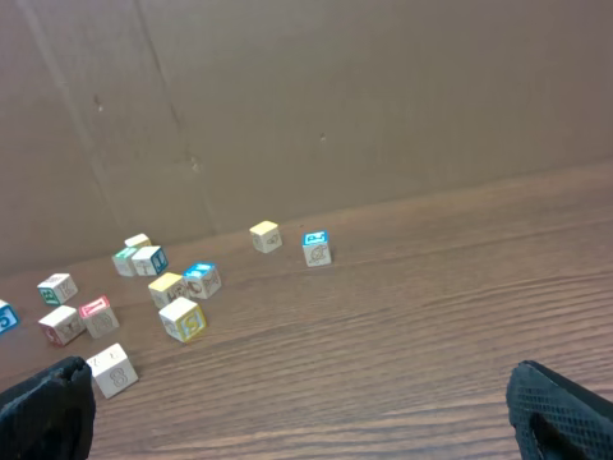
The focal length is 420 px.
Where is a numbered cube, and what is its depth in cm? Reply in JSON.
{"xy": [181, 318], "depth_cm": 40.7}
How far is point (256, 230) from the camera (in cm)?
55.1
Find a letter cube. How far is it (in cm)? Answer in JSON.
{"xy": [97, 313], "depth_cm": 45.1}
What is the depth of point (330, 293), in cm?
43.8
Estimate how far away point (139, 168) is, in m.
0.60
